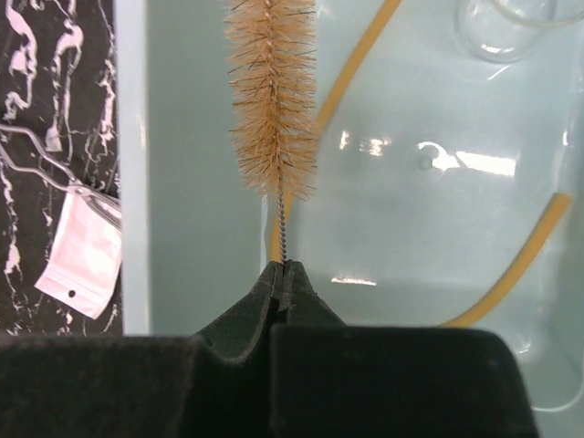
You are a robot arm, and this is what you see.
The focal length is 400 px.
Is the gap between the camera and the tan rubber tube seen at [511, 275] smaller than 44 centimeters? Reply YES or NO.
YES
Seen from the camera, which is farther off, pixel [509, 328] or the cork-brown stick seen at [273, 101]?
pixel [509, 328]
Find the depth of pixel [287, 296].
10.4 centimeters
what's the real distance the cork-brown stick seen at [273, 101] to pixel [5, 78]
29.6 centimeters
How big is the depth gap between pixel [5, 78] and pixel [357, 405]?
27.6 centimeters
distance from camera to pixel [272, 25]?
10.9 centimeters
